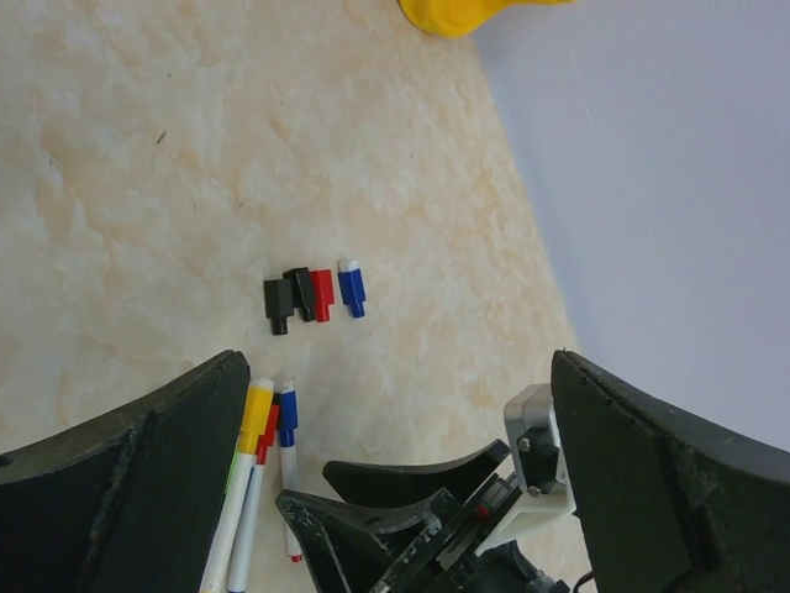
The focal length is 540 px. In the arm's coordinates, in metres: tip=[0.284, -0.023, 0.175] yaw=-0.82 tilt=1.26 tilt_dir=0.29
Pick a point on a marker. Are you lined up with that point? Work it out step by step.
Marker: pixel (289, 400)
Spot straight below the gripper: (110, 370)
Error right in the image: about 0.100 m
Error up in the image: about -0.016 m
Image right, in the arm's axes = (cos(yaw), sin(yaw)) = (cos(-0.82), sin(-0.82)) = (0.682, -0.731)
Image up, in the arm's axes = (-sin(yaw), cos(yaw)) = (0.731, 0.682)
Move = error right * image right + error up * image up = 0.100 * (0.682, -0.731) + (-0.016) * (0.731, 0.682) = (0.057, -0.084) m
Target = tip + move = (0.284, -0.023) + (0.057, -0.084) = (0.341, -0.107) m
Length of the move = sqrt(0.057^2 + (-0.084)^2) = 0.102 m
Lined up (within 0.02 m)? 0.102 >= 0.02, so no
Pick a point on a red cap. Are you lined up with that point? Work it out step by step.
Red cap: pixel (321, 274)
Spot straight below the gripper: (110, 370)
Error right in the image: about 0.122 m
Error up in the image: about 0.062 m
Image right, in the arm's axes = (cos(yaw), sin(yaw)) = (cos(-0.82), sin(-0.82)) = (0.682, -0.731)
Image up, in the arm's axes = (-sin(yaw), cos(yaw)) = (0.731, 0.682)
Move = error right * image right + error up * image up = 0.122 * (0.682, -0.731) + 0.062 * (0.731, 0.682) = (0.129, -0.047) m
Target = tip + move = (0.284, -0.023) + (0.129, -0.047) = (0.413, -0.070) m
Length of the move = sqrt(0.129^2 + (-0.047)^2) = 0.137 m
Lined up (within 0.02 m)? 0.137 >= 0.02, so no
